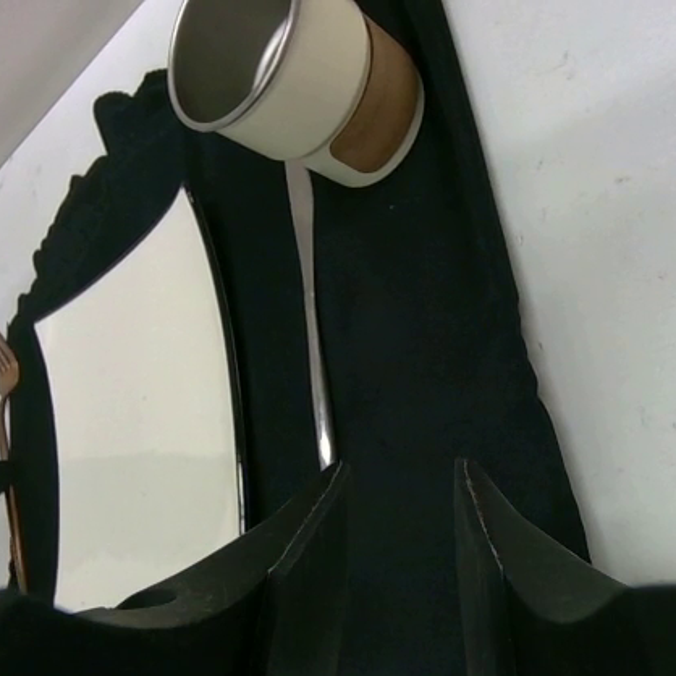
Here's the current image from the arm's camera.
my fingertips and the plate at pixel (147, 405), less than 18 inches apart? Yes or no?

yes

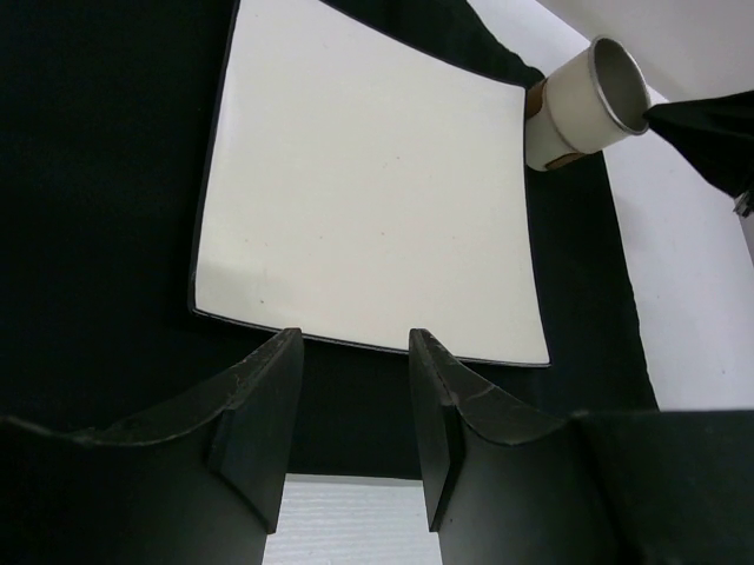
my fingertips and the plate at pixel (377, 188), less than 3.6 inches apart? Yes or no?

no

